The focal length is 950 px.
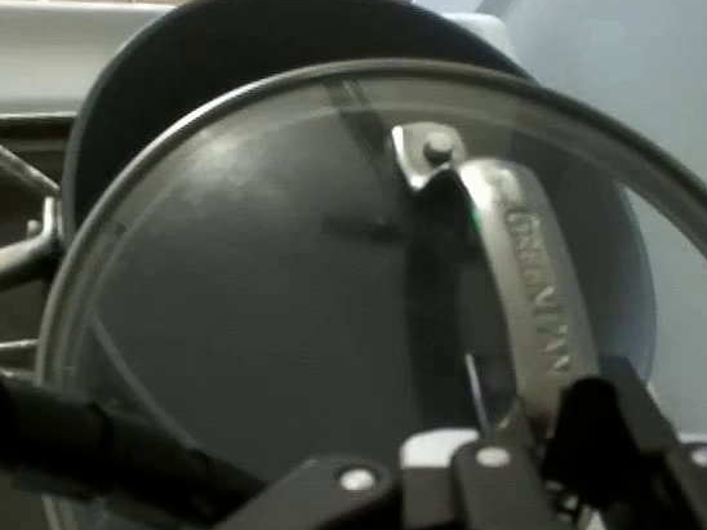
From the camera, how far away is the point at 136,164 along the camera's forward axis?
0.201 meters

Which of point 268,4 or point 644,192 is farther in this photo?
point 268,4

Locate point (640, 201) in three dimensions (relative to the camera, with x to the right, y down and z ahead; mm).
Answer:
(68, -15, 224)

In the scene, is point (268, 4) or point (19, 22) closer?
point (268, 4)

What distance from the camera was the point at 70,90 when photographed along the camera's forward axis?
375 millimetres

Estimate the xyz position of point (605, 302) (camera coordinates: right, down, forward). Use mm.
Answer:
(57, 9, 214)

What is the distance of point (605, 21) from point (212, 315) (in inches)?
13.27

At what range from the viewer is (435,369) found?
0.647 ft

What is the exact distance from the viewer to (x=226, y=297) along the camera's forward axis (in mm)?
198

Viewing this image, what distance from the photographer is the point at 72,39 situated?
0.384m

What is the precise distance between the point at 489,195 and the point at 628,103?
313 mm

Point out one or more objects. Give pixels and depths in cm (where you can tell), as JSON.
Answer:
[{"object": "lid", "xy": [541, 285], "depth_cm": 15.9}, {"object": "pot", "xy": [268, 30]}]

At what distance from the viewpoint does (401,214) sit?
210 millimetres

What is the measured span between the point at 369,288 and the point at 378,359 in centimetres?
1.6

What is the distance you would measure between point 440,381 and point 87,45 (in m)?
0.252

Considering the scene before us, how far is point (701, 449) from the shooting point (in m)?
0.132

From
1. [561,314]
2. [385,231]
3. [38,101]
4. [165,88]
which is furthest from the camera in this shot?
[38,101]

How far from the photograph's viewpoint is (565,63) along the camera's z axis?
0.490 metres
